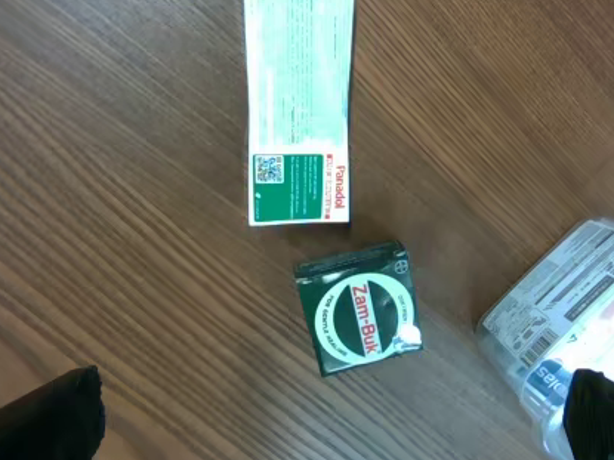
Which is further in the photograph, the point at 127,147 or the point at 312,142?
the point at 127,147

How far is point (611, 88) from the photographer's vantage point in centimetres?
26.9

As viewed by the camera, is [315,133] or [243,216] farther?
[243,216]

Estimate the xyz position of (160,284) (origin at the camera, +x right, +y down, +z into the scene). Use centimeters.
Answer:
(-8.1, 3.0, 27.3)

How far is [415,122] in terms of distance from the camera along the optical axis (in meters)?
0.26

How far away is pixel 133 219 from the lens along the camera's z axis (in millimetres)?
262

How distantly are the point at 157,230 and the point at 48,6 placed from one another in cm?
11.8

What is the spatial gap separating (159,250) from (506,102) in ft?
0.69

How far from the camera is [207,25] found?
24.0 cm

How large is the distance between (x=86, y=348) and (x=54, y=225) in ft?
0.24

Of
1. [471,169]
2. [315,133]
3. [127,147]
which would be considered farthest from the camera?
[471,169]

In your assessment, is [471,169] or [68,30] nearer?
[68,30]

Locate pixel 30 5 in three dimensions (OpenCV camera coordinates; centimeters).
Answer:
(-13.0, -10.6, 23.1)

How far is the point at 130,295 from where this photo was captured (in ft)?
0.90

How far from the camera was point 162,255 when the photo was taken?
0.27 metres

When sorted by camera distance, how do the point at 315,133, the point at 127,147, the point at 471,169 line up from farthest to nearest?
the point at 471,169 → the point at 127,147 → the point at 315,133

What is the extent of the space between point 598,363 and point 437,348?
0.09 metres

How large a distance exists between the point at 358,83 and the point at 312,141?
4.9 centimetres

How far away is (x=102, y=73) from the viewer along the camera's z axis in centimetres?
24.2

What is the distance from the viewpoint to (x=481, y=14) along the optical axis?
0.25 m

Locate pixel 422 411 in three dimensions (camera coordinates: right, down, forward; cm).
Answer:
(7.6, 12.0, 31.3)

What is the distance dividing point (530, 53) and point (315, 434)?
10.36 inches

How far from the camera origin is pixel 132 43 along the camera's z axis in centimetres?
23.9
